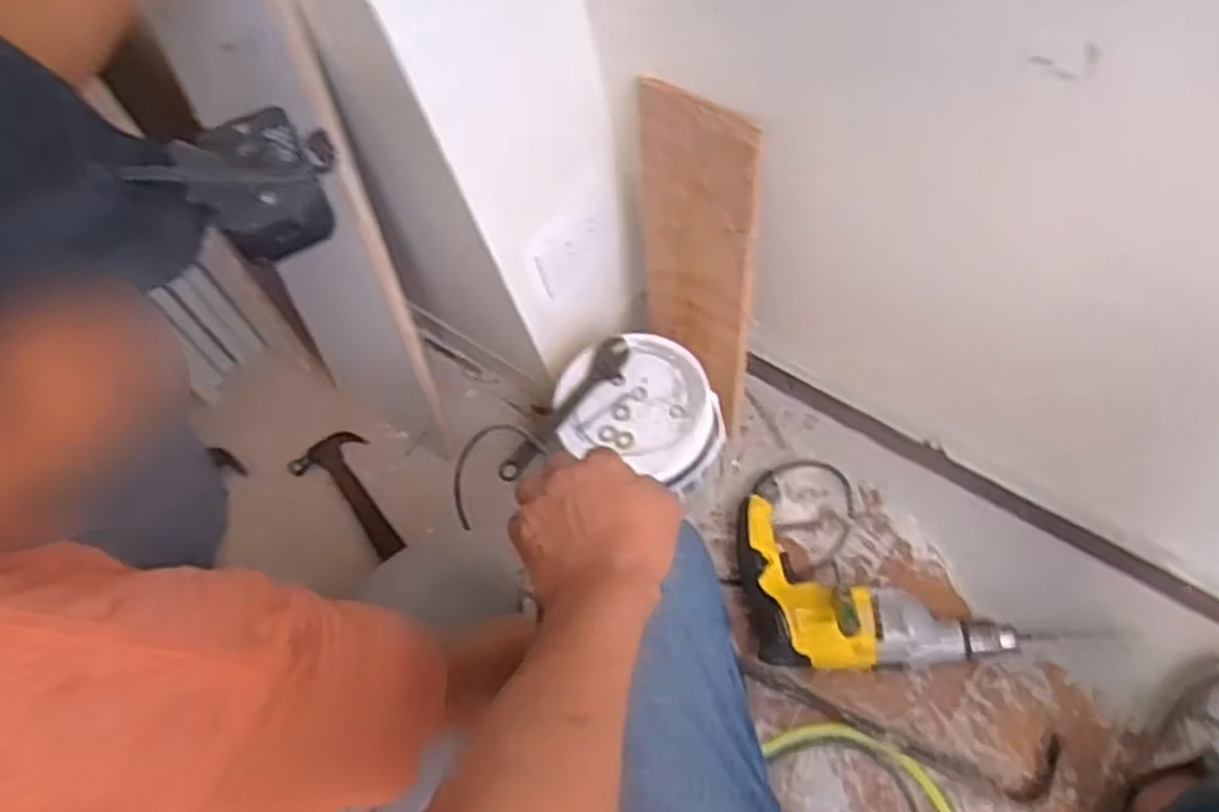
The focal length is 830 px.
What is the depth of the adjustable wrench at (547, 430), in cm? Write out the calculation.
Edge pixels: (625, 339), (511, 481)
Physical span parallel to the image plane ≈ 20.0 cm
Span in the image = √((625 − 511)² + (481 − 339)²) = 182 px
Distance from the camera = focal length × physical span ÷ span in the image = 830 × 20.0 ÷ 182 = 91.2 cm
